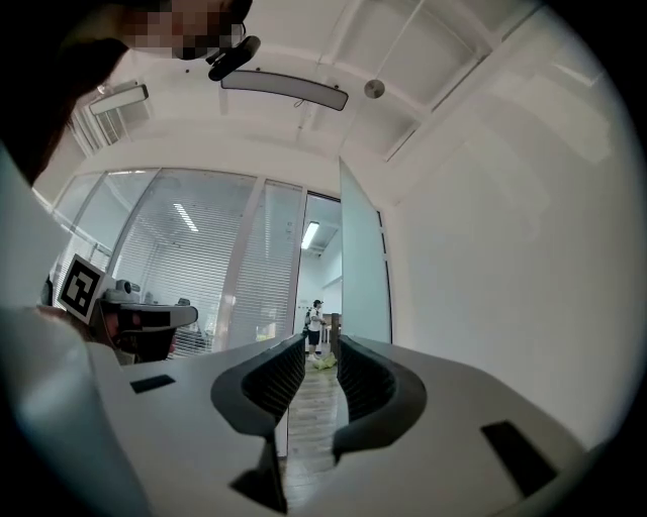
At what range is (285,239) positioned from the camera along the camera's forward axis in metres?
1.24

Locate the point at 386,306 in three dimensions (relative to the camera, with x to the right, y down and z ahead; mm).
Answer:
(599, 446, 1323)

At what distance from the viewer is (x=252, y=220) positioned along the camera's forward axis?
119.2 centimetres

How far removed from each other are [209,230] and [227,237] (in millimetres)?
172

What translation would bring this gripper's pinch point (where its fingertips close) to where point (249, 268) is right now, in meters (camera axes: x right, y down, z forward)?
(-0.537, 0.017, 0.963)

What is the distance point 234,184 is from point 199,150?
0.78 m

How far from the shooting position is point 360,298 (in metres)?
0.86

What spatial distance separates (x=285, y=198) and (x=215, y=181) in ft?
2.36

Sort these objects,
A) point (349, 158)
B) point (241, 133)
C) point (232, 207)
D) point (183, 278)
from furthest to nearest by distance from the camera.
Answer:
1. point (349, 158)
2. point (241, 133)
3. point (232, 207)
4. point (183, 278)

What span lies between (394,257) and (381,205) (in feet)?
2.33

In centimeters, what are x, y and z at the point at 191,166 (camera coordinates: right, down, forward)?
(-137.2, -97.5, 115.8)

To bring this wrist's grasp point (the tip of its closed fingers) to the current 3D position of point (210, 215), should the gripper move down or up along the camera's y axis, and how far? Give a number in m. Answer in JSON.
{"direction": "up", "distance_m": 0.416}

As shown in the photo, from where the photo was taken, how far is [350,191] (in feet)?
3.55

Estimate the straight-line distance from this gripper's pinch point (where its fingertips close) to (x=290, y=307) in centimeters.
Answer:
103.4

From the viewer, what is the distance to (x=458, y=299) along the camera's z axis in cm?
96.5

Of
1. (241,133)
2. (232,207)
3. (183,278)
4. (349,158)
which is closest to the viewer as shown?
(183,278)

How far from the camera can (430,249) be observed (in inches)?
51.12

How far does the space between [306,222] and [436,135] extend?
1.98 meters

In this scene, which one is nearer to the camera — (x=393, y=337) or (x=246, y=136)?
(x=393, y=337)

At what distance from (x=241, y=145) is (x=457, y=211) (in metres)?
2.38

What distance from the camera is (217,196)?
1162 mm

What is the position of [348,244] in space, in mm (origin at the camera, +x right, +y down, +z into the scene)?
(147, -78, 854)

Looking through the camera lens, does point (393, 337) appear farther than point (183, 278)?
Yes

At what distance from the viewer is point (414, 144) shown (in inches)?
66.64

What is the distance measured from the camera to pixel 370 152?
2290 millimetres

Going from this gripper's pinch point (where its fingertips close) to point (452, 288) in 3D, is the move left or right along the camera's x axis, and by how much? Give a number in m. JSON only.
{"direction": "right", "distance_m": 1.091}

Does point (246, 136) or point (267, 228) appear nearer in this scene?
point (267, 228)
